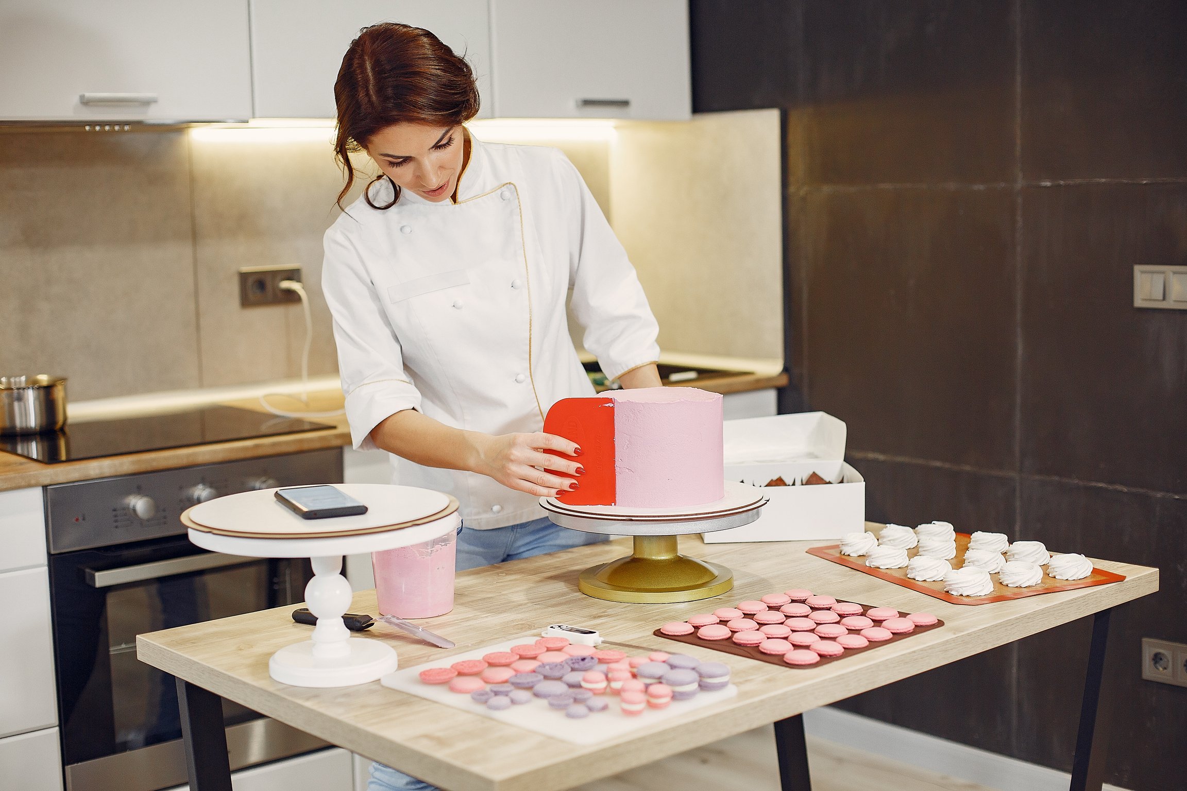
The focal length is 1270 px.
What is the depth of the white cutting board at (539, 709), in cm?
115.1
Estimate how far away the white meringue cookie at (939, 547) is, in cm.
167.2
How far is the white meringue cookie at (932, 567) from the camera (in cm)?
158.1
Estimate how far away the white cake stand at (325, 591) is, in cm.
128.2
